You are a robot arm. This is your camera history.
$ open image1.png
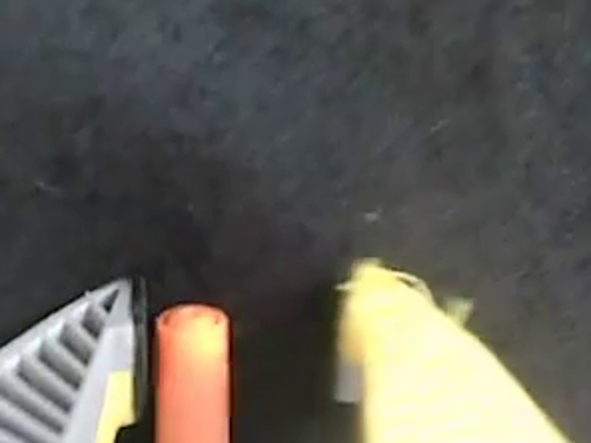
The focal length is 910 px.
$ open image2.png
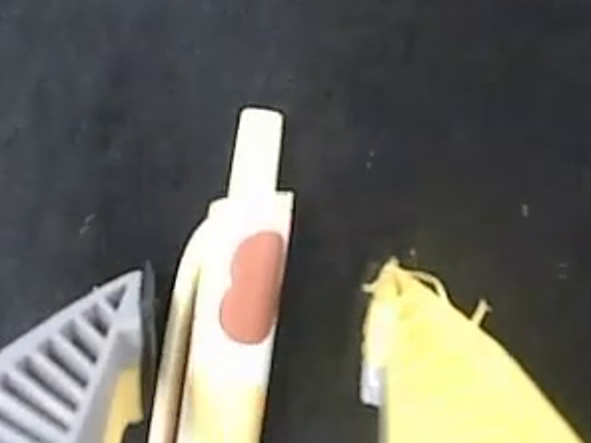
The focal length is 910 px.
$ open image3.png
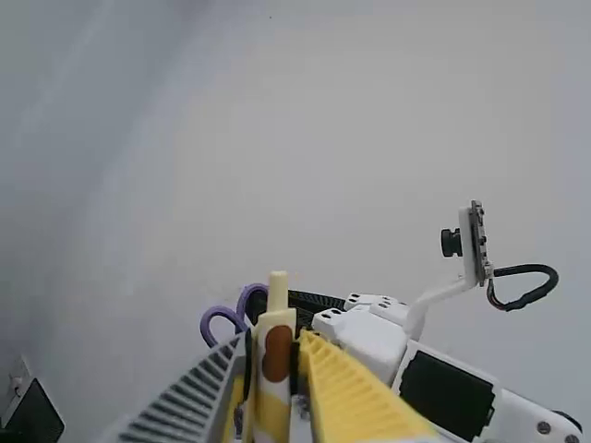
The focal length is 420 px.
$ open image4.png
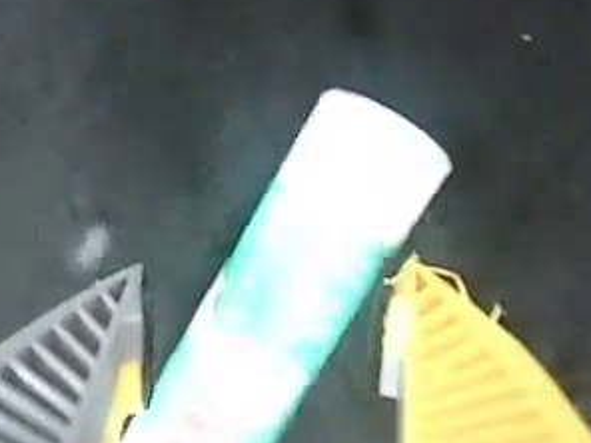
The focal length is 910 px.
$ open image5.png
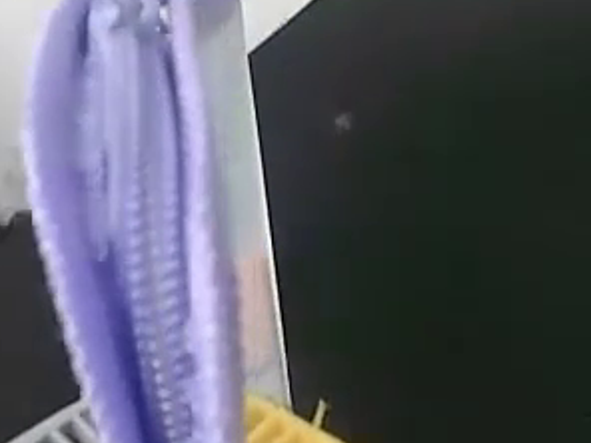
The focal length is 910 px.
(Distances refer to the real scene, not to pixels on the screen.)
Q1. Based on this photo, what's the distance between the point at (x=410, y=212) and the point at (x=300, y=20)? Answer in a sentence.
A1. That's roughly 28.6 cm.

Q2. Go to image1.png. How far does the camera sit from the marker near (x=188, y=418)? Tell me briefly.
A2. About 12.1 cm.

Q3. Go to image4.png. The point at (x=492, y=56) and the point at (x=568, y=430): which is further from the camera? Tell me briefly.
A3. the point at (x=492, y=56)

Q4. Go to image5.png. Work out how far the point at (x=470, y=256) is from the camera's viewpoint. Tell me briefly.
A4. Depth: 47.2 cm.

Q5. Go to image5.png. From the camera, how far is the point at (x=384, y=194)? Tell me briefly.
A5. Around 53.0 cm.

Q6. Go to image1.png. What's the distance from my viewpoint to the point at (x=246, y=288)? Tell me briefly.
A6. Around 15.1 cm.

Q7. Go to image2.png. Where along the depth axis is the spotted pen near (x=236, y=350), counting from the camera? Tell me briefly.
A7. Roughly 12.8 cm from the viewpoint.

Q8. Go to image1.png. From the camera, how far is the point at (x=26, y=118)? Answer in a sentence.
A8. The point at (x=26, y=118) sits about 12.5 cm away.

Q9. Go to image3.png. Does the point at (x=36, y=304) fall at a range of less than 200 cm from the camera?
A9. yes

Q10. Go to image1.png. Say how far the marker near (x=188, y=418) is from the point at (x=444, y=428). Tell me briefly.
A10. Looks like 3.5 cm.

